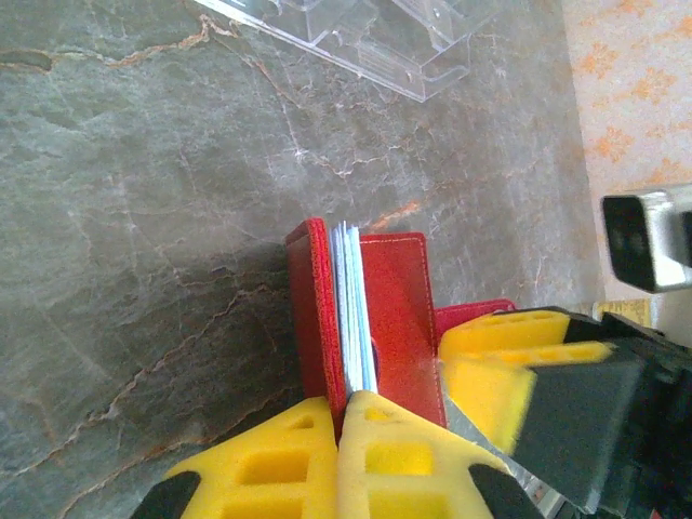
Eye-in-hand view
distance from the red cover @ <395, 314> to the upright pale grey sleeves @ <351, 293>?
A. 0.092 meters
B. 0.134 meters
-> A. 0.092 meters
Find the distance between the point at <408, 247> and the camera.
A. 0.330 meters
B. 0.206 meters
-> B. 0.206 meters
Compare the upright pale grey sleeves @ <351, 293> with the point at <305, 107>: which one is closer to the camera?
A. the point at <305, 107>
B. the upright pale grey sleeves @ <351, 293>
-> B. the upright pale grey sleeves @ <351, 293>
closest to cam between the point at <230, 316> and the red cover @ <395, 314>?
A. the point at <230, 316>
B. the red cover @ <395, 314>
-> A. the point at <230, 316>
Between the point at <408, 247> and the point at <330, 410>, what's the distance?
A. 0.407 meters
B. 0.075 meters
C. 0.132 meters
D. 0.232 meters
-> C. 0.132 meters
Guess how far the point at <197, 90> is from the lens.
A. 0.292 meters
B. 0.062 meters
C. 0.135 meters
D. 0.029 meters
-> C. 0.135 meters
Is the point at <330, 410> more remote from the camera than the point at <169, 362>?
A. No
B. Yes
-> A. No
